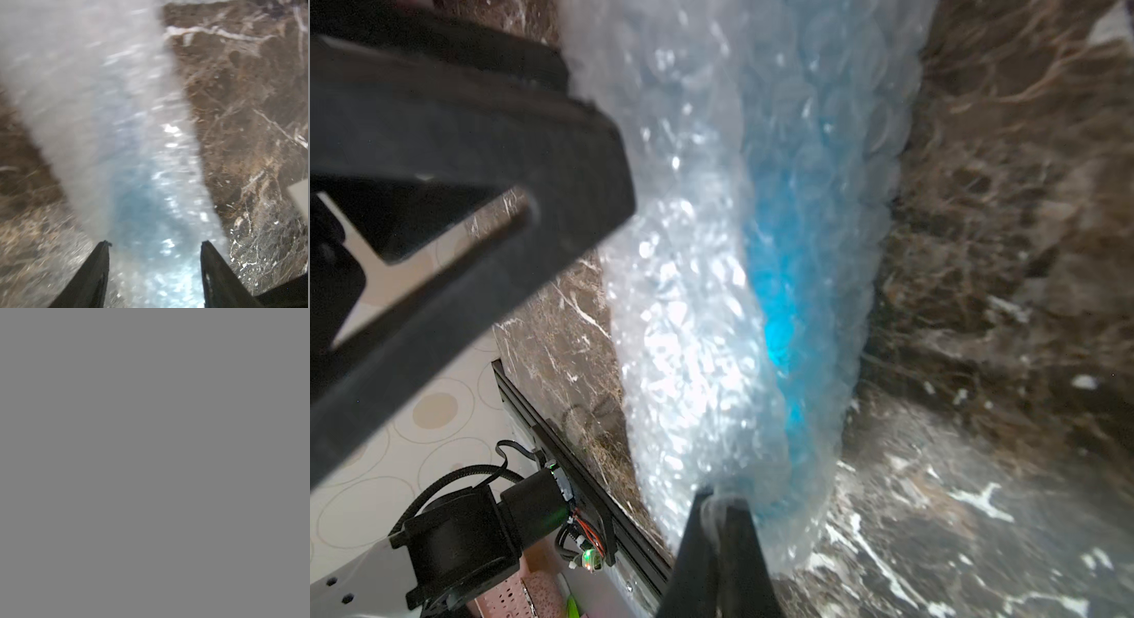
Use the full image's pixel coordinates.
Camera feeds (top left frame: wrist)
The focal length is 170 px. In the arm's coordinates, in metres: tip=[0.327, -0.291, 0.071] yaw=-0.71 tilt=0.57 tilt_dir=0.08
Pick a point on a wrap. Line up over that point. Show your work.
Wrap: pixel (139, 202)
Where the gripper would land: (126, 212)
Error right in the image ~ 0.012 m
Error up in the image ~ 0.006 m
Image right, in the arm's axes = (cos(yaw), sin(yaw)) = (cos(-0.71), sin(-0.71)) = (0.758, -0.652)
Image up, in the arm's axes = (-sin(yaw), cos(yaw)) = (0.652, 0.758)
Move = error right * image right + error up * image up = 0.012 * (0.758, -0.652) + 0.006 * (0.652, 0.758) = (0.013, -0.003) m
Goal = tip + move = (0.327, -0.291) + (0.013, -0.003) = (0.340, -0.294) m
Distance to move = sqrt(0.013**2 + (-0.003)**2) = 0.013 m
Lined up before the move (within 0.02 m)? 0.013 < 0.02, so yes
